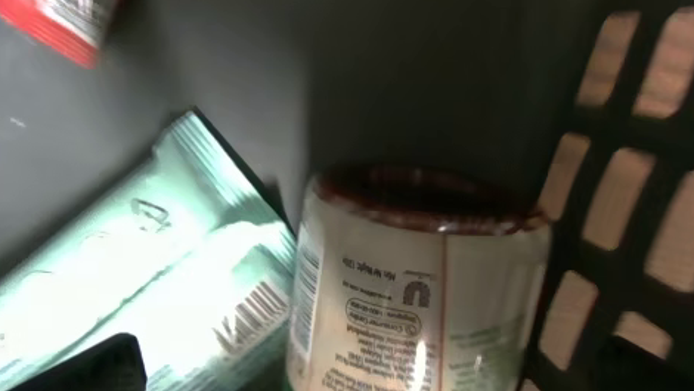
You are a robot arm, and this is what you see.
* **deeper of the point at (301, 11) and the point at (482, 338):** the point at (301, 11)
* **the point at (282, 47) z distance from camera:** 14.8 centimetres
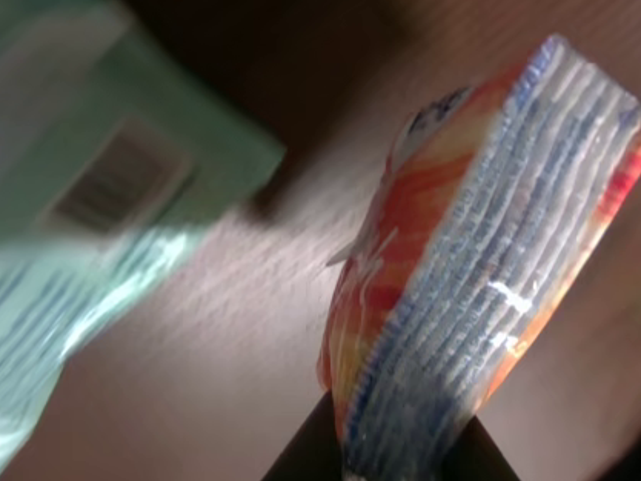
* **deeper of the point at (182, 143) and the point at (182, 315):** the point at (182, 315)
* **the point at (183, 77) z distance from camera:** 11.5 centimetres
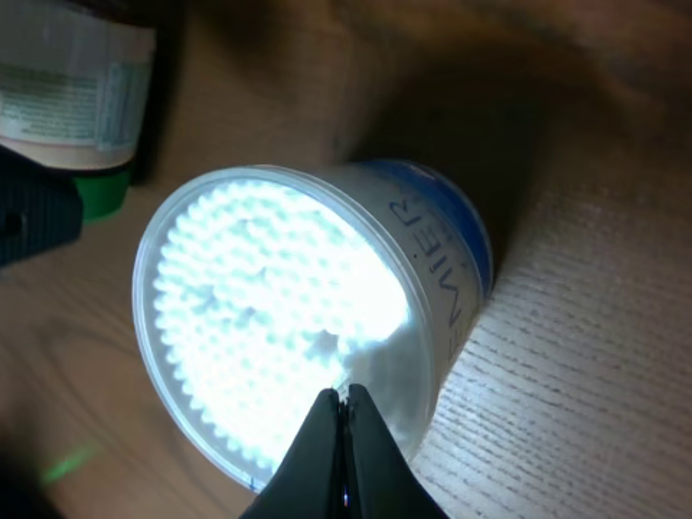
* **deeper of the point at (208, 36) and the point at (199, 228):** the point at (208, 36)
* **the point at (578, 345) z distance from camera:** 15.1 centimetres
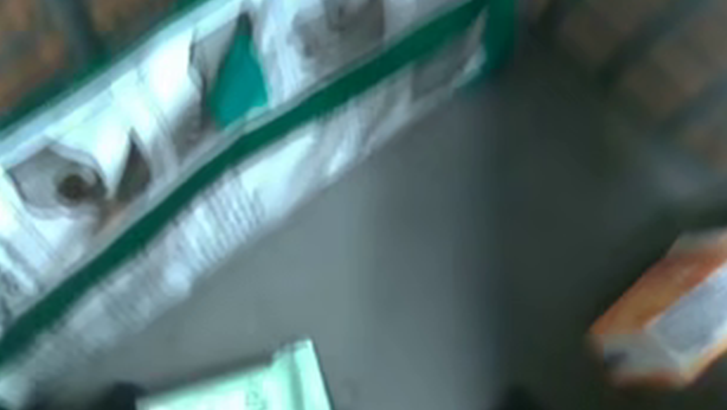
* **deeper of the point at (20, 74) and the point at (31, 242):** the point at (31, 242)
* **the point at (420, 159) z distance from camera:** 34.3 centimetres
